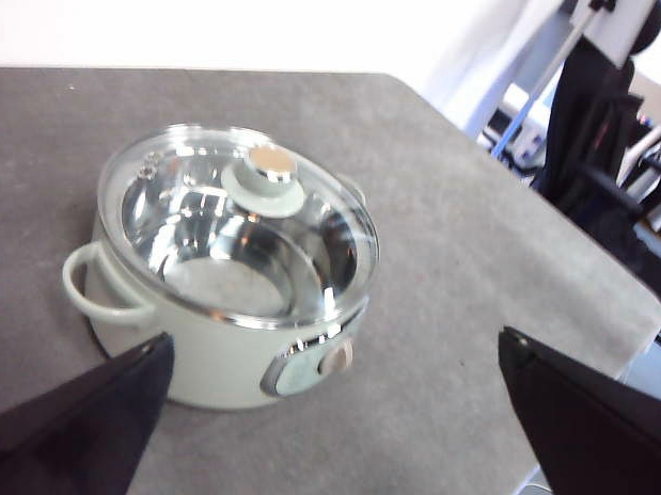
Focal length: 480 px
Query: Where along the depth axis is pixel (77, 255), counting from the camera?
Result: 344 millimeters.
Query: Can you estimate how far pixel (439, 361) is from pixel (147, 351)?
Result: My estimate is 497 millimeters.
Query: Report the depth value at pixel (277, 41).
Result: The depth is 945 millimeters.
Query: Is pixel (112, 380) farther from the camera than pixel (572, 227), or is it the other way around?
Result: Pixel (572, 227), by depth.
